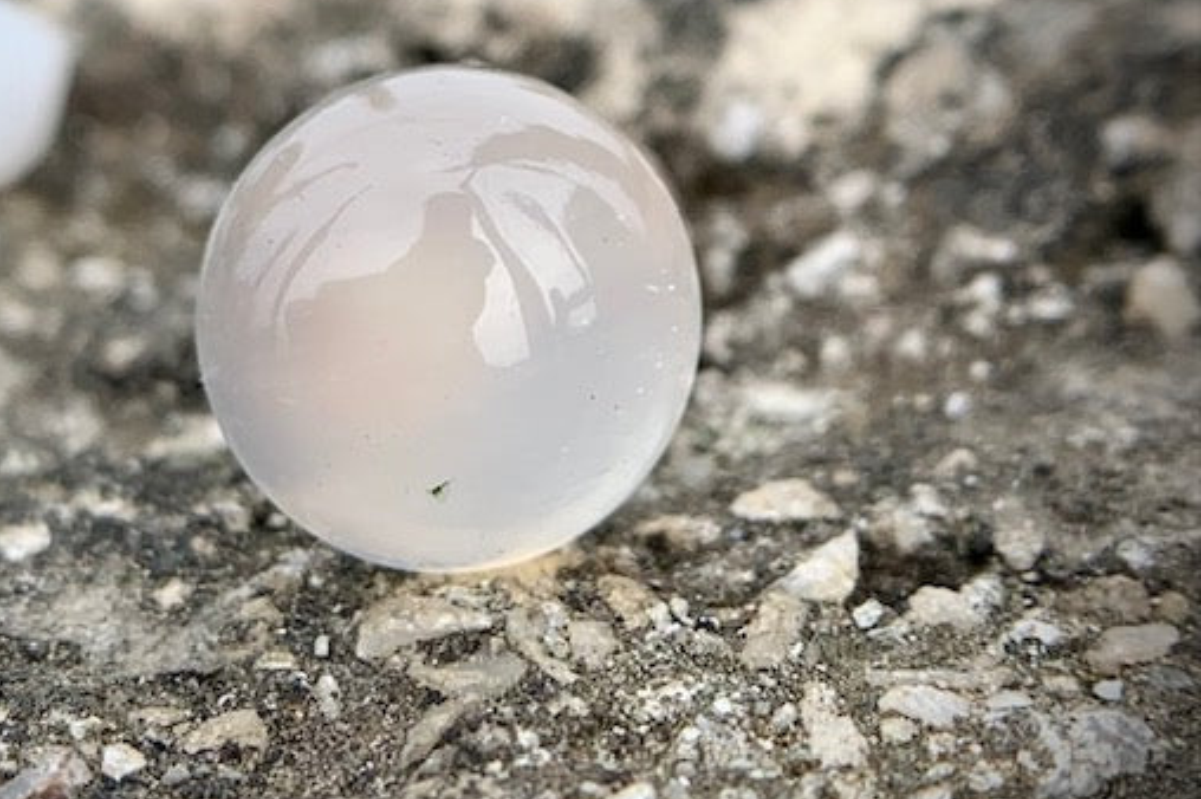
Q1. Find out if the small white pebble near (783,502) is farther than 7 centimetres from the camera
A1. yep

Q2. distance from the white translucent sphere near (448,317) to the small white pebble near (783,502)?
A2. 1.7 centimetres

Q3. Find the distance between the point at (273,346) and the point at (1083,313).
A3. 3.2 centimetres

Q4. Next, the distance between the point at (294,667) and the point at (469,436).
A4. 1.1 centimetres

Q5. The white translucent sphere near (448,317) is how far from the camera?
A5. 8.6 centimetres

